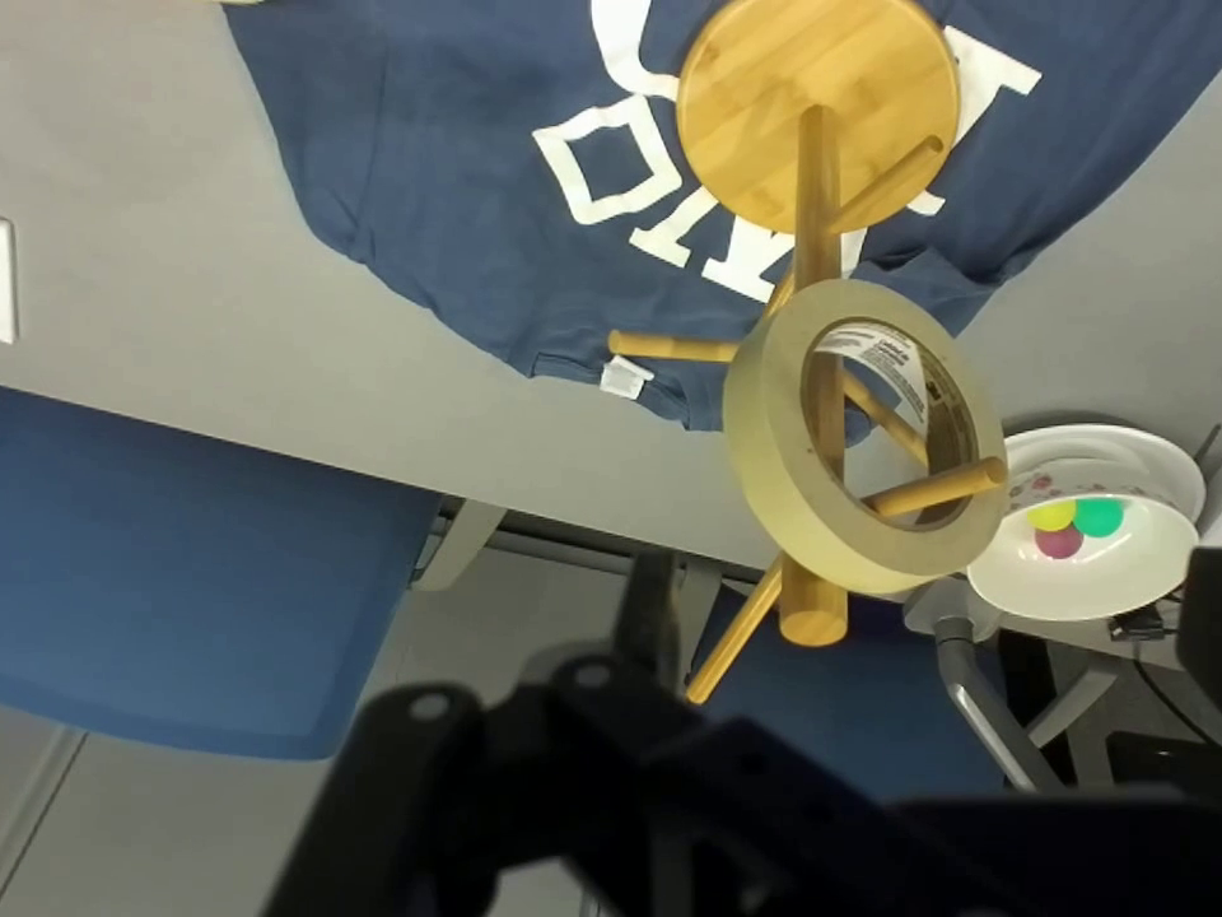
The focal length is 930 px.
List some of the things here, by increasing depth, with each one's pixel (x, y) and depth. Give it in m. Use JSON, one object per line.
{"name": "masking tape roll", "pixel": [807, 511], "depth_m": 0.293}
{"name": "wooden mug tree", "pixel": [816, 121], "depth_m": 0.529}
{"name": "white bowl", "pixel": [1146, 558], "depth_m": 0.764}

